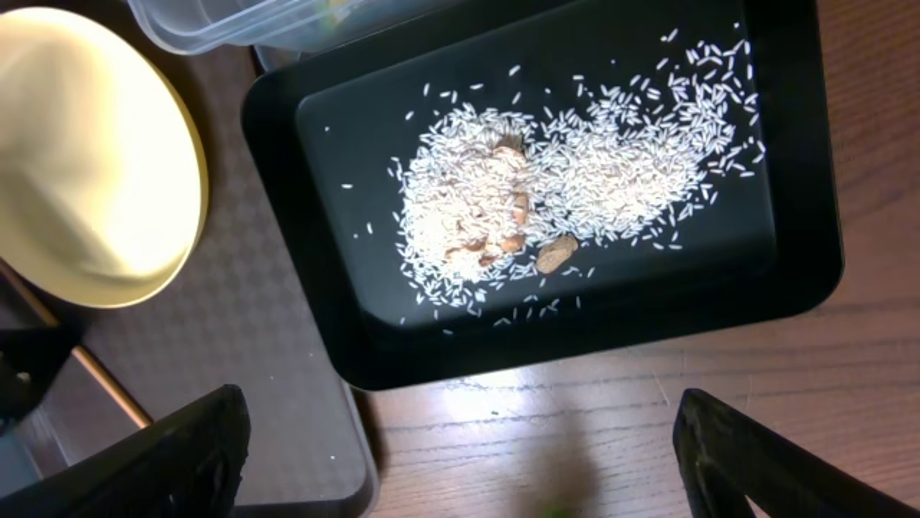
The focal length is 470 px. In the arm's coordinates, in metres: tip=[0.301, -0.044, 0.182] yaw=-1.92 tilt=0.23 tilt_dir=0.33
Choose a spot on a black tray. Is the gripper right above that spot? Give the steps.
Black tray: at (755, 271)
Spot straight below the gripper: (504, 239)
Error right in the image: about 0.141 m
Error up in the image: about -0.014 m
Image right, in the arm's axes = (cos(yaw), sin(yaw)) = (cos(-1.92), sin(-1.92)) = (-0.342, -0.940)
Image up, in the arm's axes = (-sin(yaw), cos(yaw)) = (0.940, -0.342)
Move = error right * image right + error up * image up = 0.141 * (-0.342, -0.940) + (-0.014) * (0.940, -0.342) = (-0.061, -0.128) m
Target = tip + move = (0.301, -0.044) + (-0.061, -0.128) = (0.240, -0.172) m
Distance to move = sqrt((-0.061)^2 + (-0.128)^2) = 0.142 m
Lined up (within 0.02 m)? 0.142 >= 0.02, so no
